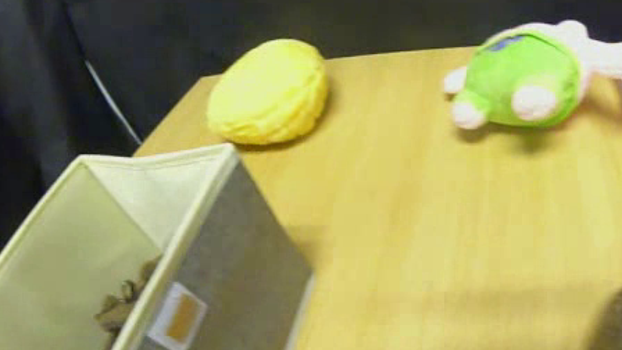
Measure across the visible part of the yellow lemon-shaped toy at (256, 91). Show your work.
Actual span ~ 14.5 cm
Endpoints: (211, 91), (326, 91)
Span in the image = 326 - 211 = 115 px
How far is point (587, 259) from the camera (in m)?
0.350
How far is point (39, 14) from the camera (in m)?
0.729
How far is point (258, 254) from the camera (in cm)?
32.7
